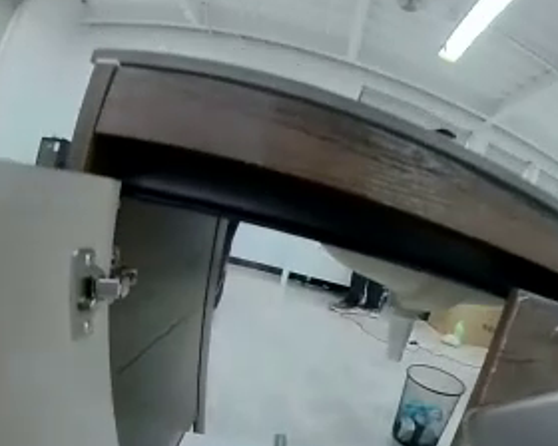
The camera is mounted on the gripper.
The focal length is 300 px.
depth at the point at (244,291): 2.69 metres
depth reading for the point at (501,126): 3.34 metres
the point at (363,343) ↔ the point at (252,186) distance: 1.95 metres
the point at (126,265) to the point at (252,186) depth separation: 0.08 metres
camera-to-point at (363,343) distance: 1.90 metres
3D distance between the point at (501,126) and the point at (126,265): 4.44 metres
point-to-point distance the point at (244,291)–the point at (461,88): 3.47 metres
